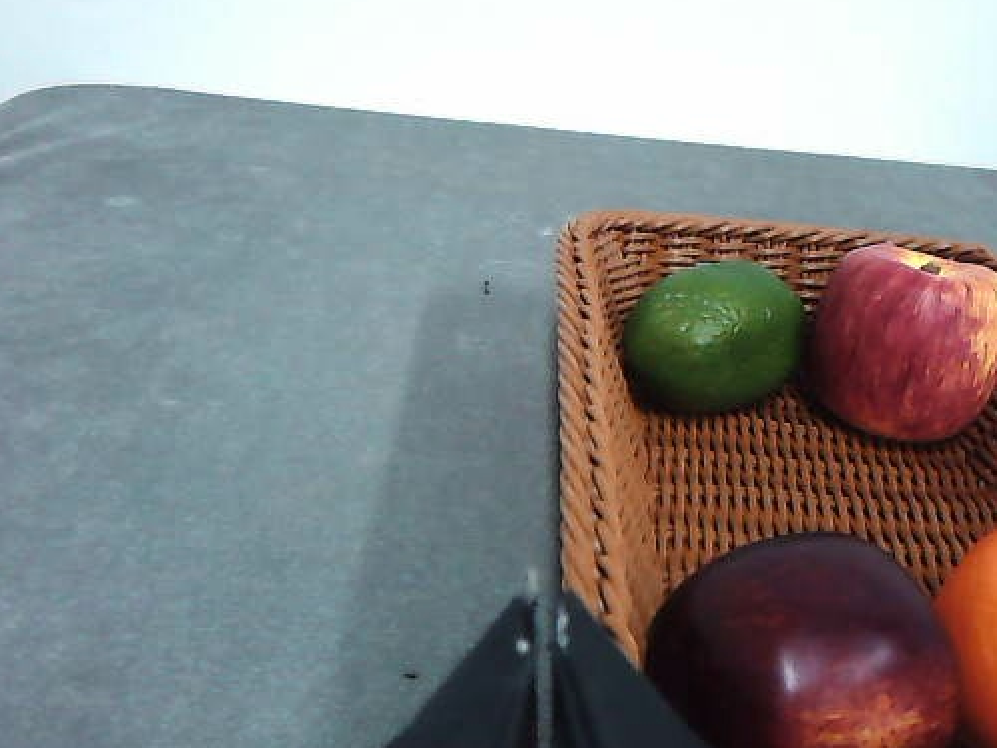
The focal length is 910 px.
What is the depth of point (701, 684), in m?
0.201
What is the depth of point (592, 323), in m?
0.305
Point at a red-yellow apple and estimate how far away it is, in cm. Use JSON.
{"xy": [913, 327], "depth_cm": 32.4}
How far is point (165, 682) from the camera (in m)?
0.251
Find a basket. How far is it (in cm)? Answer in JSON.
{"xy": [662, 492], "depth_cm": 32.1}
